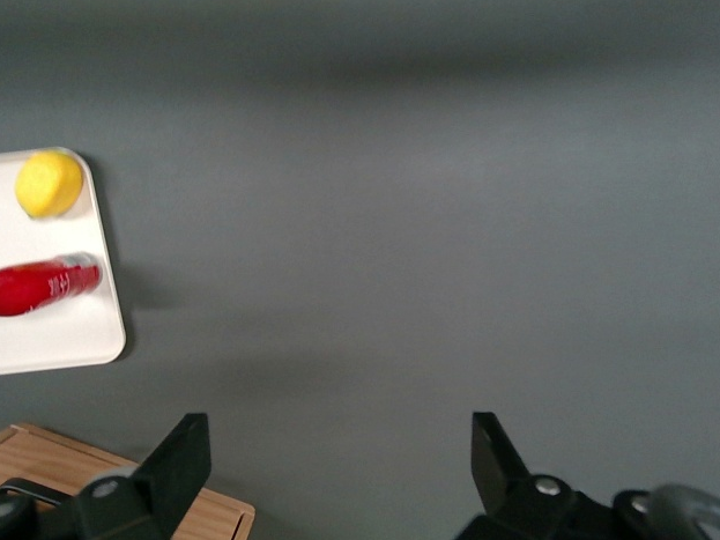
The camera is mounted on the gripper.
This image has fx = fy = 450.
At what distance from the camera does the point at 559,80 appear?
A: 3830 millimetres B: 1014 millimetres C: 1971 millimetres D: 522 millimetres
D: 522 millimetres

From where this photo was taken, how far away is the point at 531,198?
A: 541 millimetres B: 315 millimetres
A: 541 millimetres

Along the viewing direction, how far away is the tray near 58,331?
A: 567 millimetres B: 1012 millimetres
A: 567 millimetres

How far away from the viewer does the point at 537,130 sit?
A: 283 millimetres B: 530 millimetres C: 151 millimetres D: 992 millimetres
B: 530 millimetres

